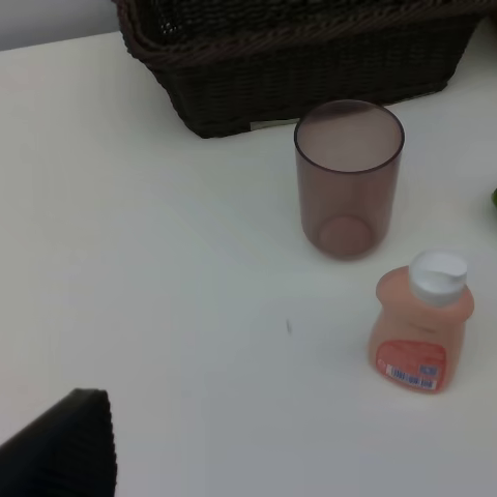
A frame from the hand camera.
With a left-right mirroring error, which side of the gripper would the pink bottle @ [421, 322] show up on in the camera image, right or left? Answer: Left
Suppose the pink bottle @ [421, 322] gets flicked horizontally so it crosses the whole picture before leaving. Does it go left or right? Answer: Left
